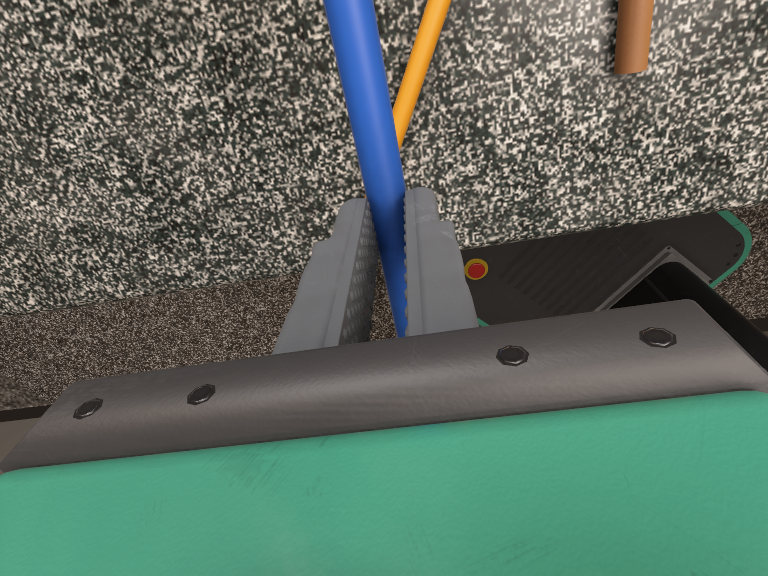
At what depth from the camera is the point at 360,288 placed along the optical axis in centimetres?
13.3

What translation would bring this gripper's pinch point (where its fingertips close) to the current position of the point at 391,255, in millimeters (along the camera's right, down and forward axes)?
(0, 14, 1)

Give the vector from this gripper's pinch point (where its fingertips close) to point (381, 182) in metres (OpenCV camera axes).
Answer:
(-0.004, -0.012, -0.014)

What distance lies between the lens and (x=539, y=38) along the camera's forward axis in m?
0.30

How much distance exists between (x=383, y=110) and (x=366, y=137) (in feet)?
0.04

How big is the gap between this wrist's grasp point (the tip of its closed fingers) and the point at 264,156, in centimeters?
19.8

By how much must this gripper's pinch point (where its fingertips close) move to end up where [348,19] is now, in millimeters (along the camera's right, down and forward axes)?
(-14, -57, -41)

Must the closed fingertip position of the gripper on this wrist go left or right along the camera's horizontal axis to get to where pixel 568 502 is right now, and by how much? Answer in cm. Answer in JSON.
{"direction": "right", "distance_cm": 1.6}

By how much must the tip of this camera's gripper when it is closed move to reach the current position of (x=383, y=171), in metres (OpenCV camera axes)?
(-0.003, -0.016, -0.017)

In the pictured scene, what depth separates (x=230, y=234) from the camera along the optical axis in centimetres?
37.6

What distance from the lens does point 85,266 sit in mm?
397

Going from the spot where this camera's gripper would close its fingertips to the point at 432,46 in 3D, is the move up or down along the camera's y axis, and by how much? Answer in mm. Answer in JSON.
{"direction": "up", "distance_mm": 128}

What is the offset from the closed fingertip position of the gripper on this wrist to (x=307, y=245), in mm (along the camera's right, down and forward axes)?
(-67, -9, 196)

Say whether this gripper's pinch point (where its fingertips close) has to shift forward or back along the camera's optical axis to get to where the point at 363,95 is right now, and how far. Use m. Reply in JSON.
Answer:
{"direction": "back", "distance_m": 0.030}

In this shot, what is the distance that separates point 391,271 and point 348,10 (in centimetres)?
9.4

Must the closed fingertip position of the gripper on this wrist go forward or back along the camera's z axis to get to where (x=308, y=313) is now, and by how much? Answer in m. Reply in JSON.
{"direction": "back", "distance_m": 0.074}

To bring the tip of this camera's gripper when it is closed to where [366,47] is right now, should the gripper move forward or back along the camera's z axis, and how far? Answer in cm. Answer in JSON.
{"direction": "back", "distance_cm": 3.7}

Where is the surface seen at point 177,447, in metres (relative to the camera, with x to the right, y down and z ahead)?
(-0.030, 0.023, 0.066)

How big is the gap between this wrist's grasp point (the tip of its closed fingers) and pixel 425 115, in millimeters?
172
